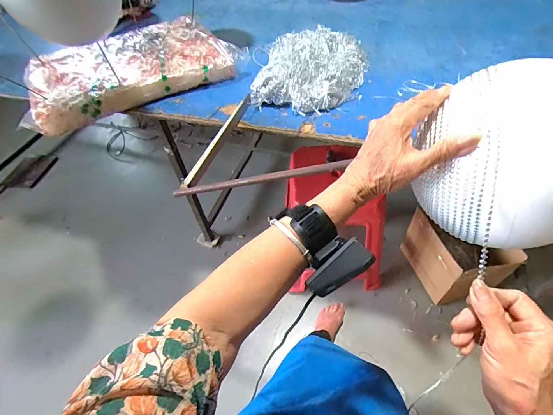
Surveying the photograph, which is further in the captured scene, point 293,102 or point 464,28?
point 464,28

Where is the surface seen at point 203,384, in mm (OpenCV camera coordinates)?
(-53, 131, 227)

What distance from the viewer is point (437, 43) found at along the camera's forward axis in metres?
0.972

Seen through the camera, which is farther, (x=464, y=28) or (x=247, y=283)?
(x=464, y=28)

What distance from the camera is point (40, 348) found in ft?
4.255

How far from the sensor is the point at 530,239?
11.66 inches

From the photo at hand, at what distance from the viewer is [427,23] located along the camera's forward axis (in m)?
1.073

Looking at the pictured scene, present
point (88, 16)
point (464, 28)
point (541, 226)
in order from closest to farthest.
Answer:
point (541, 226) < point (88, 16) < point (464, 28)

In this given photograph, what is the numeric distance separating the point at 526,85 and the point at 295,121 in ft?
1.666

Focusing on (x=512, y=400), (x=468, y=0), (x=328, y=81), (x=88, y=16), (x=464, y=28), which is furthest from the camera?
(x=468, y=0)

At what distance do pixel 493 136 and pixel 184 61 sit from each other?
809 mm

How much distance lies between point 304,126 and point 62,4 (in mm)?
475

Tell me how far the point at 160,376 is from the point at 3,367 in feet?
5.005

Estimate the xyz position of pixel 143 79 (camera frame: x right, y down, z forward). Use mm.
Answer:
(-346, -332, 841)

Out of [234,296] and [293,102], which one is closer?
[234,296]

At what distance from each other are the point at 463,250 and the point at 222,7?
1.319 meters

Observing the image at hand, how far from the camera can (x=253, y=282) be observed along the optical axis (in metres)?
0.285

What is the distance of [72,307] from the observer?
137.4 centimetres

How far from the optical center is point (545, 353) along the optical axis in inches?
9.62

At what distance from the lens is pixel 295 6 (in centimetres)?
124.3

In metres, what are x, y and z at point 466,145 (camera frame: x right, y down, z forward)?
(0.171, -0.056, 0.279)

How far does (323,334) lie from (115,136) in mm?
1688

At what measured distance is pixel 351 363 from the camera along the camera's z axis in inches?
26.31
